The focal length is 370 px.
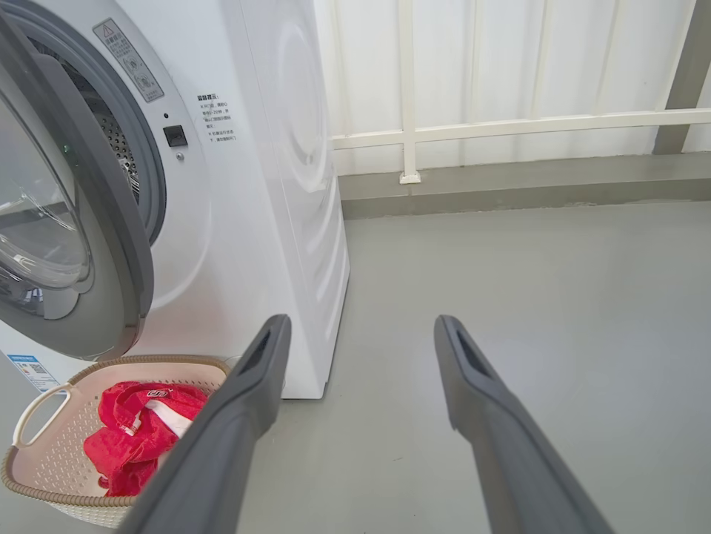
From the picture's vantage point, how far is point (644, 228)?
108.8 cm

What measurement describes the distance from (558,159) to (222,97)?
141.7cm

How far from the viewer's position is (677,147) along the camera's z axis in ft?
4.55

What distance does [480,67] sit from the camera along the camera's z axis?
125.8 cm

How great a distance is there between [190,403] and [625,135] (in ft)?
5.53

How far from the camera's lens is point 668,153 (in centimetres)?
140.1

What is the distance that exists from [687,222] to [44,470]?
1.63 meters

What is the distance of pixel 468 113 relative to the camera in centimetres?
134.2

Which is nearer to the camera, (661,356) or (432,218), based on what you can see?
(661,356)

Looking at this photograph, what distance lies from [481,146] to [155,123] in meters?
1.29

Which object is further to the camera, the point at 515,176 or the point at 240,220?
the point at 515,176

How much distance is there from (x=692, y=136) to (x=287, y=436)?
5.698 ft

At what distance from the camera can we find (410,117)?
1.32 m

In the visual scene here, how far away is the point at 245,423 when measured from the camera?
0.232ft

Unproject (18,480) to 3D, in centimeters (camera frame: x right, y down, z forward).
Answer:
(-45.8, 28.9, 44.7)

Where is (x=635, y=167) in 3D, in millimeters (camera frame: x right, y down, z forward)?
(981, -349, 1298)

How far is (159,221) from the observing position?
0.49 m

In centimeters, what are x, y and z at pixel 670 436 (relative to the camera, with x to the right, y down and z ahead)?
(49.6, 26.6, 54.4)

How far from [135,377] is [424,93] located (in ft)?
4.07

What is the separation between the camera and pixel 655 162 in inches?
52.16

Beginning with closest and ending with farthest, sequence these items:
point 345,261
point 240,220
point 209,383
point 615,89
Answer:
1. point 240,220
2. point 209,383
3. point 345,261
4. point 615,89

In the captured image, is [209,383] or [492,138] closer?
[209,383]

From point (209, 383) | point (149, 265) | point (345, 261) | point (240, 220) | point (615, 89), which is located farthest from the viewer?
point (615, 89)
